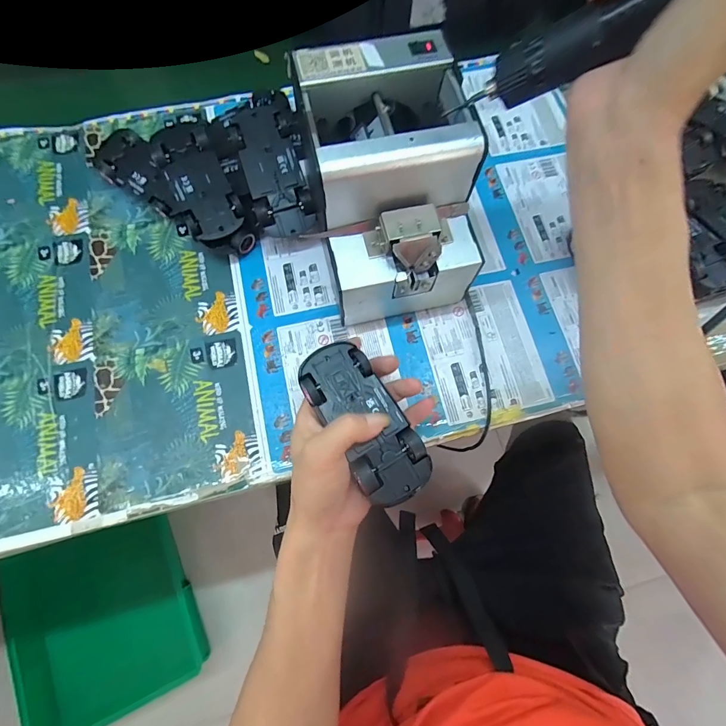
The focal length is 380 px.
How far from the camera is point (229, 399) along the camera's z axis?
1.183ft

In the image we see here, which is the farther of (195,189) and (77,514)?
(195,189)

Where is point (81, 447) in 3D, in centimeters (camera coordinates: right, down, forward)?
(-25.2, 7.6, 34.3)

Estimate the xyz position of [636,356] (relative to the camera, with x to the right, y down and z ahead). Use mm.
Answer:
(182, -4, 254)

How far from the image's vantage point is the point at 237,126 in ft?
1.242

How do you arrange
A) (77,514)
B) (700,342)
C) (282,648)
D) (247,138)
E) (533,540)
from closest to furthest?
(700,342), (282,648), (77,514), (247,138), (533,540)

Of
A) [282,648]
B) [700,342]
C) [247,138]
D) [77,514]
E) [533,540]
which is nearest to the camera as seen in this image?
[700,342]

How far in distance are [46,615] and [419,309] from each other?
1.139 meters

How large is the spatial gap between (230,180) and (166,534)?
0.911 metres

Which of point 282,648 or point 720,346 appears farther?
point 720,346

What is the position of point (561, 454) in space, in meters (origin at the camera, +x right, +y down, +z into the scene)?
(0.262, 0.121, 0.507)

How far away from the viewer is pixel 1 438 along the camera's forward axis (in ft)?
1.118

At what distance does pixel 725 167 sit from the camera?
0.459m

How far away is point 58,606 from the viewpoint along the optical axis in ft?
2.949

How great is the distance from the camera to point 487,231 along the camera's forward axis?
425 mm

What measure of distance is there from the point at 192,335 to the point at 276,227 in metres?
0.135

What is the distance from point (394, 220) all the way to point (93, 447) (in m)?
0.329

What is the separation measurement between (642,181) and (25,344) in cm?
51.8

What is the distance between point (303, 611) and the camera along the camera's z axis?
29.7 centimetres

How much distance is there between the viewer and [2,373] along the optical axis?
35.9cm

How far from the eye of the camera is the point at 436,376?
373mm

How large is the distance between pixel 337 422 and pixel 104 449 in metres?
0.228
